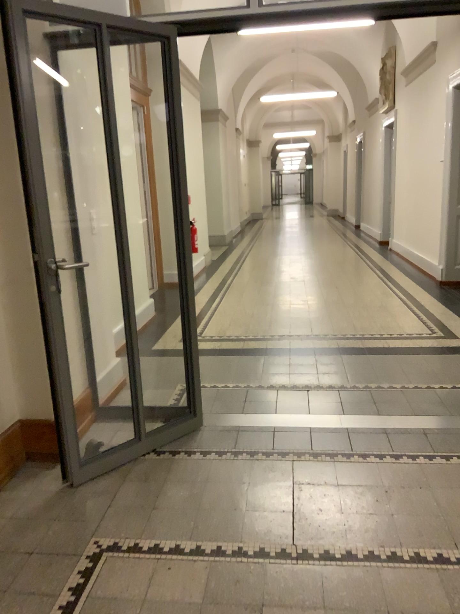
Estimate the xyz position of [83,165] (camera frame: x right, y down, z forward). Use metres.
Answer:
(-0.88, -0.81, 3.11)

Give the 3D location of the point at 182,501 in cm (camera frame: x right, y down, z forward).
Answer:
(-20, 88, 224)

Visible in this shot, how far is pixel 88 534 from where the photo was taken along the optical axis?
6.75ft

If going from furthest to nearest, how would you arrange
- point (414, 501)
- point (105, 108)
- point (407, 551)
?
point (105, 108), point (414, 501), point (407, 551)

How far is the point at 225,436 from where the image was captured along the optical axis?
2.79 m

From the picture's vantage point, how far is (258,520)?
2.09 meters

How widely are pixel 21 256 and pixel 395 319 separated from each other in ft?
11.7

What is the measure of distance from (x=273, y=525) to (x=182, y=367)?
1.81m

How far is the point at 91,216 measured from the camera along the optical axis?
10.4 feet

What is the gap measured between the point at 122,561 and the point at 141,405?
120 centimetres

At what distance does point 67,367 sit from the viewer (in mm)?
2273

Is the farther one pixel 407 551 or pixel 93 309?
pixel 93 309

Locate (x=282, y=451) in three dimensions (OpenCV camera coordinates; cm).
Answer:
(27, 77, 262)

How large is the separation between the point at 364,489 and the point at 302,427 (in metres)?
0.64

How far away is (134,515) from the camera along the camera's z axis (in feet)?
7.08

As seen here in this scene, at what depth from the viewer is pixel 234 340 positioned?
14.7 feet

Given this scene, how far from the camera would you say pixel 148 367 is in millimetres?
3928

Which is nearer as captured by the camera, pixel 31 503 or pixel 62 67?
pixel 31 503

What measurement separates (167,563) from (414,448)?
1380 millimetres

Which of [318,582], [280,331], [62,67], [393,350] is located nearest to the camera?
[318,582]

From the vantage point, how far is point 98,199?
3277 millimetres

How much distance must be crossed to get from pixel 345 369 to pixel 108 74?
2.48m

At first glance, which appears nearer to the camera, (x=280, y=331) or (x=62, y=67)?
(x=62, y=67)
